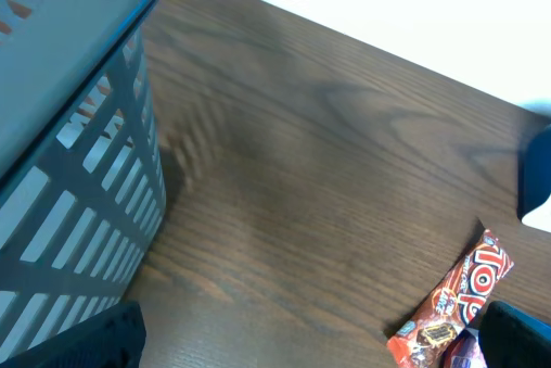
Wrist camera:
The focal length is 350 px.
Need the left-right offset of the orange-red candy bar at column 455, row 302 wrt the fingertips. Answer in cm.
=> Right 14.2 centimetres
Need the left-right offset of the basket at column 64, row 182 wrt the fingertips. Answer in cm.
=> Left 9.6 centimetres
From the fingertips, how far forward (along the gripper axis) is the basket at column 64, row 182, in cm?
=> 5.5 centimetres
Tell me how much farther the gripper must advance to line up with the orange-red candy bar at column 455, row 302. Answer in cm.
=> 19.5 centimetres
